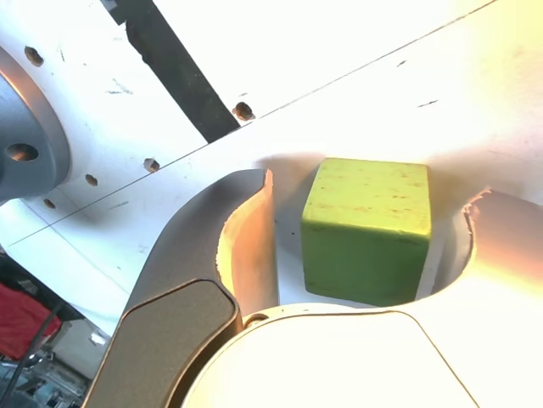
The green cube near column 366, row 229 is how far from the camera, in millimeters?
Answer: 103 mm
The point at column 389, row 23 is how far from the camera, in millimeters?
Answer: 101 mm
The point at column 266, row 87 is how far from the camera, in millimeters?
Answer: 126 mm
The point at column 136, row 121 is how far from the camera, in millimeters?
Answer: 157 mm
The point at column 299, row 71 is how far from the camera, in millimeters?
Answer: 118 mm
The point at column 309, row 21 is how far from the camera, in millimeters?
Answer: 107 mm
